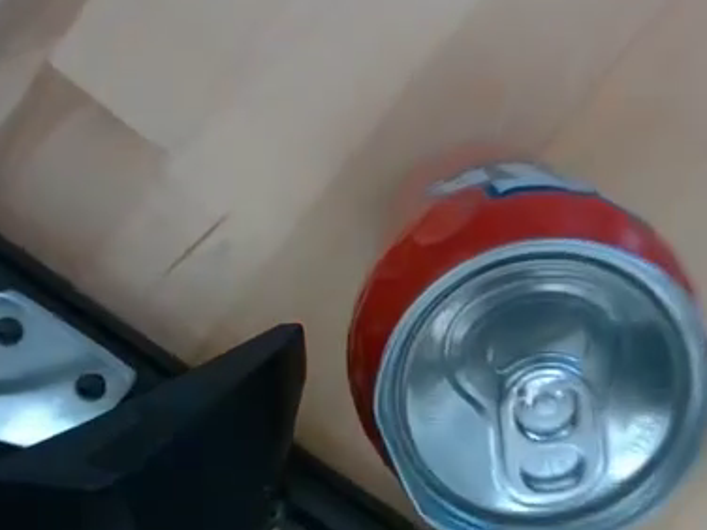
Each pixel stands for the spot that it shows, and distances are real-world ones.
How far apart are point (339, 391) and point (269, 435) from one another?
0.14 meters

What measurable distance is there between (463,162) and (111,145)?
115 millimetres

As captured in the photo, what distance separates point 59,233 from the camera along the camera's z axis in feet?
0.72

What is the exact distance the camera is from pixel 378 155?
0.666 feet

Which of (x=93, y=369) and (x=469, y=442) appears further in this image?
(x=93, y=369)

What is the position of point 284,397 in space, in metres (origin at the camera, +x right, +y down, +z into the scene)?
(-0.010, 0.021, 0.100)

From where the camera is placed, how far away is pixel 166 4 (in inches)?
7.73

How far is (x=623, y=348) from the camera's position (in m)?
0.10

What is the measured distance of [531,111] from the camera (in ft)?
0.64

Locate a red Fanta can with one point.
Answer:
(529,376)

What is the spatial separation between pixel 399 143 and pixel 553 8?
0.07m

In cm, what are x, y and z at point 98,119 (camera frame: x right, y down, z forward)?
(-8.0, -4.7, 20.8)

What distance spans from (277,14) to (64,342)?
120 millimetres

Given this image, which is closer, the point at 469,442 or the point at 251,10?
the point at 469,442

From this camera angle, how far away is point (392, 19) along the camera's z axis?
0.626ft

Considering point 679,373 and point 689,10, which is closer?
point 679,373

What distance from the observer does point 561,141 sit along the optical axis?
196 millimetres

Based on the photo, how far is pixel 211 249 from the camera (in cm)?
21.7
